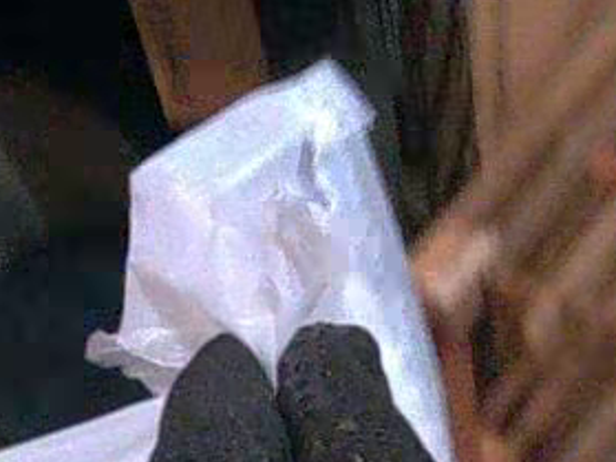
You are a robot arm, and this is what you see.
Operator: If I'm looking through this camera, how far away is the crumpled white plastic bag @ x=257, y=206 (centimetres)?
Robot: 11.2 centimetres
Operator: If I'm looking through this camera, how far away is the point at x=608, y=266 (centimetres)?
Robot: 47.5 centimetres
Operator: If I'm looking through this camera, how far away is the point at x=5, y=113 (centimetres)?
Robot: 91.1 centimetres
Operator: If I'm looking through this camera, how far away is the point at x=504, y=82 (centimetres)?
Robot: 60.3 centimetres
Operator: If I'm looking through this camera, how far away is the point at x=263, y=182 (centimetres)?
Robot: 11.3 centimetres
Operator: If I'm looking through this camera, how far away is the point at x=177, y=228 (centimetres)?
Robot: 11.1 centimetres
